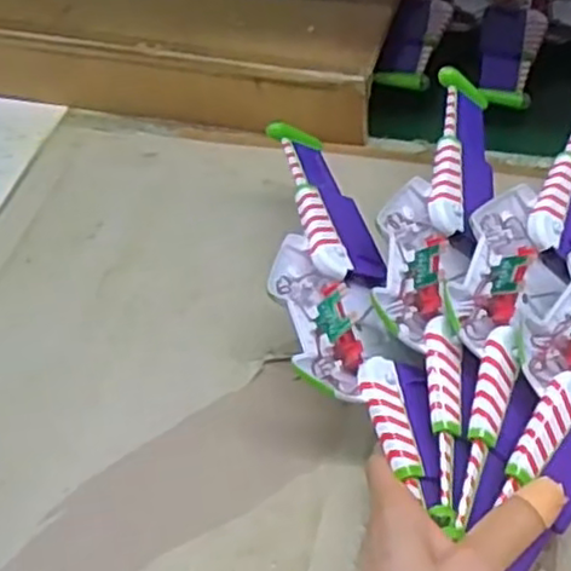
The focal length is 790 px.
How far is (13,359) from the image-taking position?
49.2cm

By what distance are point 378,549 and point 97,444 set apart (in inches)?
7.46

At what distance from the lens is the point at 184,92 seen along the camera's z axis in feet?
2.02

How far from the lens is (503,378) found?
38.7 centimetres

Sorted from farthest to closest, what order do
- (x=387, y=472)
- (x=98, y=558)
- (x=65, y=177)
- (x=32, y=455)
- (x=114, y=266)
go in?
(x=65, y=177) → (x=114, y=266) → (x=32, y=455) → (x=98, y=558) → (x=387, y=472)

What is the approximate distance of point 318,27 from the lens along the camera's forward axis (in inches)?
23.64

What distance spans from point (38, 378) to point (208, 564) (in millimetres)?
161

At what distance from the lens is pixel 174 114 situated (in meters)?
0.63

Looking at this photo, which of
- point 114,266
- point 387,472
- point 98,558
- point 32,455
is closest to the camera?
point 387,472

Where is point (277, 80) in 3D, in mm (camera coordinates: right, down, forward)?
(-4, -146, 577)

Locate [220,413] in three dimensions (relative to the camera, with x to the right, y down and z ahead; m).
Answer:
(-0.036, 0.073, 0.456)

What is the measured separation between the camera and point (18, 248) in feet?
1.85

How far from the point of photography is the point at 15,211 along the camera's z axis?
1.934ft

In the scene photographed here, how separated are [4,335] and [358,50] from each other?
307 millimetres

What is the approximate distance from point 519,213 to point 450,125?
0.08 meters

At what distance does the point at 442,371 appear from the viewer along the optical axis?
15.58 inches

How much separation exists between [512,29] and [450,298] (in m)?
0.33

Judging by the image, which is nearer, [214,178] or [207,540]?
[207,540]

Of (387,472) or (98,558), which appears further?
(98,558)

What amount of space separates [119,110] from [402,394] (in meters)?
0.36

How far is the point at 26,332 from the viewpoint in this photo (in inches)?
20.00

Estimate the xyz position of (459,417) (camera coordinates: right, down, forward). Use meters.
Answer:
(0.087, 0.066, 0.386)

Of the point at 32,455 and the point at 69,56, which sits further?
the point at 69,56
